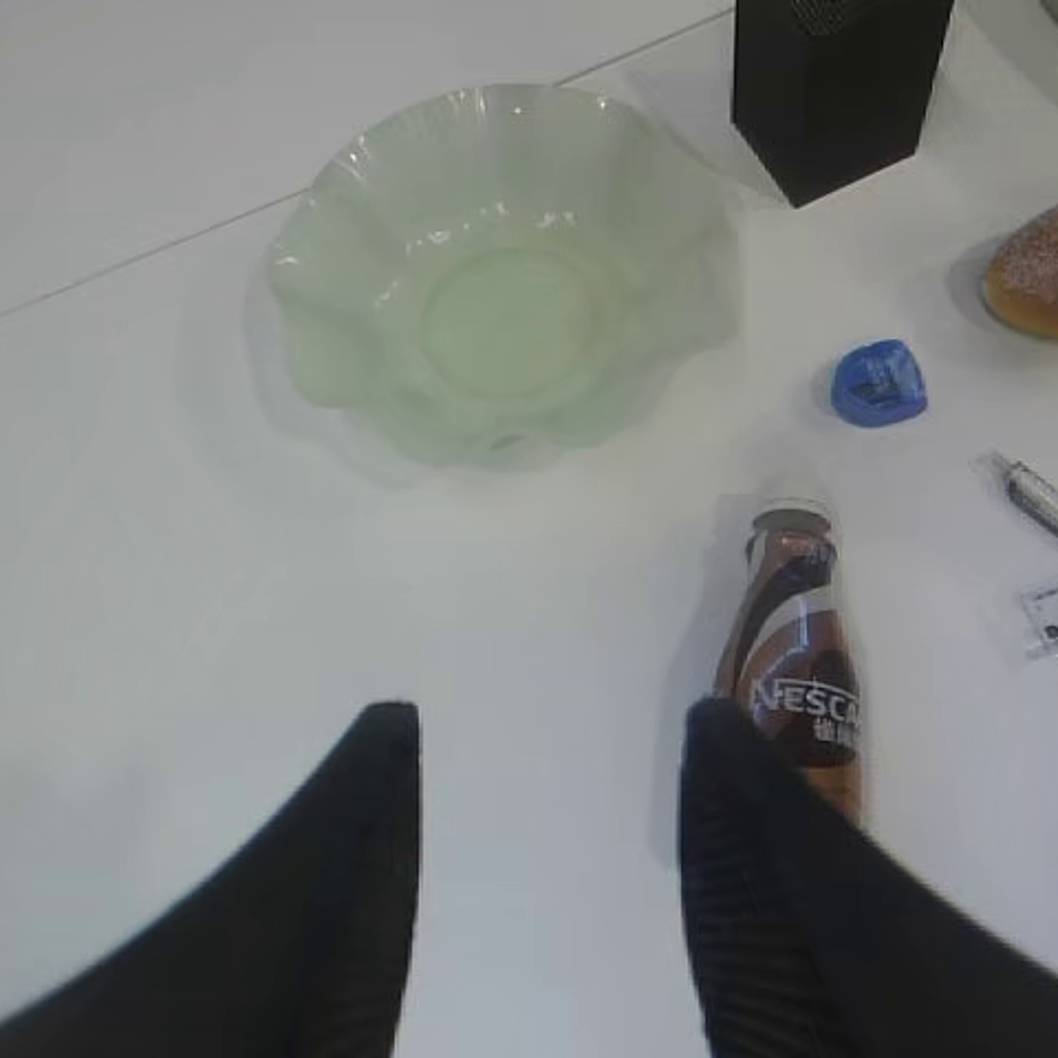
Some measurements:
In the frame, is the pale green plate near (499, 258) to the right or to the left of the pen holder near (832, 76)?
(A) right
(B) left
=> (B)
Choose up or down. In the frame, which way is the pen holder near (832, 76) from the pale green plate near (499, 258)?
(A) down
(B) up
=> (B)
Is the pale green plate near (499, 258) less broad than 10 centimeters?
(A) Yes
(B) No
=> (B)
